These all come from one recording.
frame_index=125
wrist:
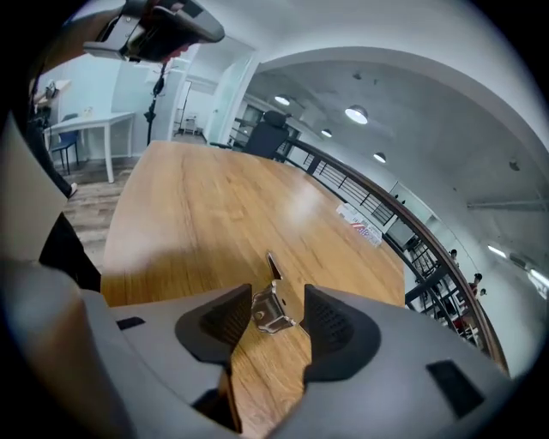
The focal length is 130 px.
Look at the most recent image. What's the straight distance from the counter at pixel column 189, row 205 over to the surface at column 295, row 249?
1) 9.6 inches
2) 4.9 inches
1)
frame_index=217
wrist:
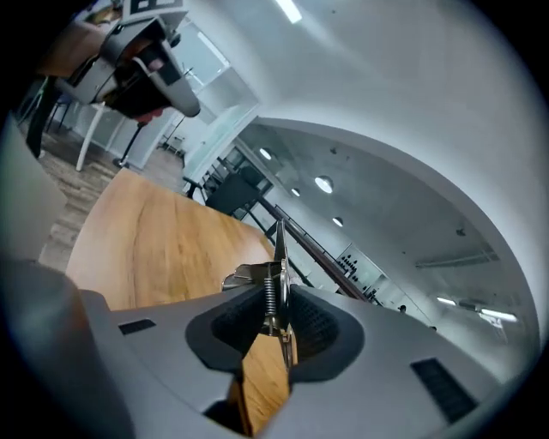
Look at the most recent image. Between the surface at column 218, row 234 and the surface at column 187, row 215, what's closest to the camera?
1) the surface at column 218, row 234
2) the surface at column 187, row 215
2)
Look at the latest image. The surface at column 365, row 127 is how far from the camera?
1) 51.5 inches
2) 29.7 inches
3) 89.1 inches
1)
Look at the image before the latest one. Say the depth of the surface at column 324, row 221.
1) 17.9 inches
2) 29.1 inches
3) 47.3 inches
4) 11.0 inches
1)
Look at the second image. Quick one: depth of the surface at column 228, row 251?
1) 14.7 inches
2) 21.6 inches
2)
